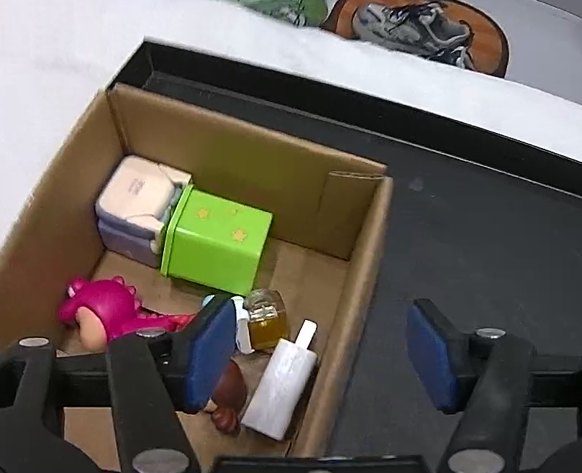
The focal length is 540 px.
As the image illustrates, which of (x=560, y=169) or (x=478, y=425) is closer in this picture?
(x=478, y=425)

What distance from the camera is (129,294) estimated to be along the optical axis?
28.8 cm

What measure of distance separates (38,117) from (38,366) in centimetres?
34.8

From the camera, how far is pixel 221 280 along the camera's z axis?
0.943 feet

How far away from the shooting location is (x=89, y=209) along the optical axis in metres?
0.288

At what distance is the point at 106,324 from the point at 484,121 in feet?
1.026

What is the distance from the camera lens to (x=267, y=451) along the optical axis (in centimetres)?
26.9

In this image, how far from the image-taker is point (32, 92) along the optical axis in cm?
38.3

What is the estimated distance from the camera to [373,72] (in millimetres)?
411

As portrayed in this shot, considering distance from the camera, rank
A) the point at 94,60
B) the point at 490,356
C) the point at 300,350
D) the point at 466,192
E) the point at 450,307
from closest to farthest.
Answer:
the point at 490,356, the point at 300,350, the point at 450,307, the point at 466,192, the point at 94,60

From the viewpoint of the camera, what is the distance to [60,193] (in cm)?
25.6

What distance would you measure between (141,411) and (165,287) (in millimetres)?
250

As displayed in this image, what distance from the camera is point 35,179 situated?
1.153 feet

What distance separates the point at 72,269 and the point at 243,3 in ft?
3.202

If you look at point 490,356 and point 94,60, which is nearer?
point 490,356

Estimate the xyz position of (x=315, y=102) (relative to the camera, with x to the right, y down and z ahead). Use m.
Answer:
(0.017, -0.097, 0.381)

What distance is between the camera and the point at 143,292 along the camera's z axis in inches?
12.35

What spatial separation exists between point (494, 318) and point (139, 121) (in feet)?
0.812

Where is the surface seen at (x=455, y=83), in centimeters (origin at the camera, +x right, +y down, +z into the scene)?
(13.5, -12.4, 41.4)

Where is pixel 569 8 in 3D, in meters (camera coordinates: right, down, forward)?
(0.753, -0.603, 1.213)

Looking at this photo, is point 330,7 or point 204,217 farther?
point 330,7

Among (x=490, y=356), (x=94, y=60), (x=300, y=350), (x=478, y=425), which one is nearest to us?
(x=478, y=425)

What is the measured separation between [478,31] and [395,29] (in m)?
0.278
